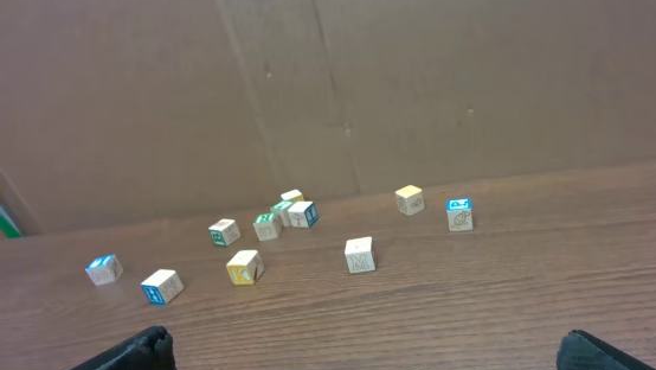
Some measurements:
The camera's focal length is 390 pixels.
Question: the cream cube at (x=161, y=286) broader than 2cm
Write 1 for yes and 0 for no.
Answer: 1

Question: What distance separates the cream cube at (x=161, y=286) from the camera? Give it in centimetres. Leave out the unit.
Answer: 46.6

